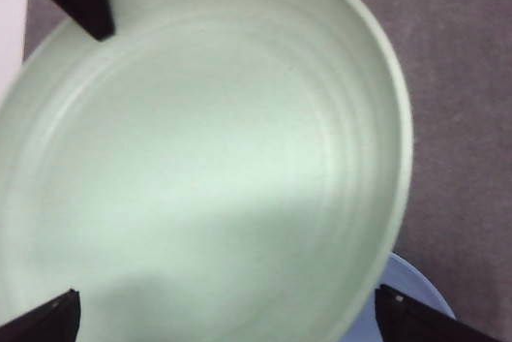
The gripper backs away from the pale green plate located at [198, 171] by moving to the right.
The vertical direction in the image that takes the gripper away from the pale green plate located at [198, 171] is down.
